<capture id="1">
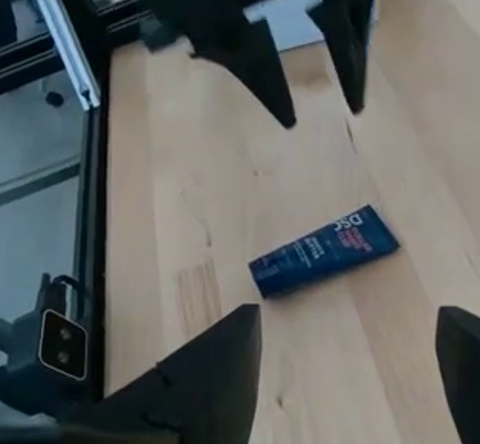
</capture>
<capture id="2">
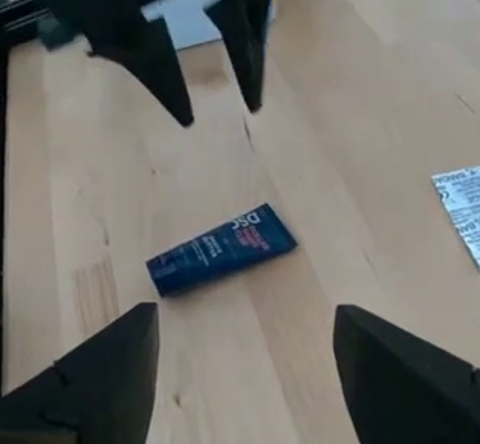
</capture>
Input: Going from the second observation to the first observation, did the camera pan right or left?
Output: Left
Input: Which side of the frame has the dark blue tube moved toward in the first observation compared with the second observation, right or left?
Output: Right
